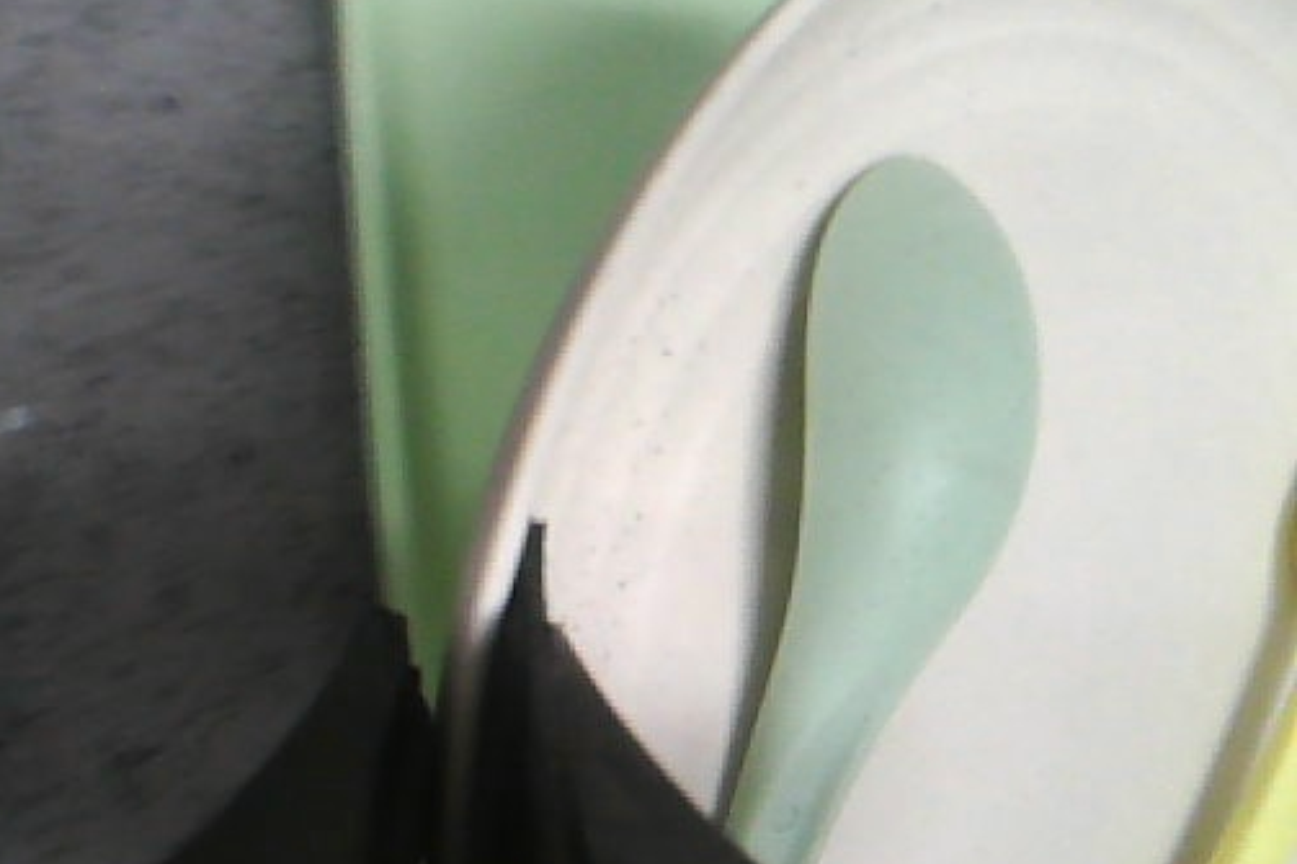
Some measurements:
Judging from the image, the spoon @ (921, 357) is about 0.08 m long.
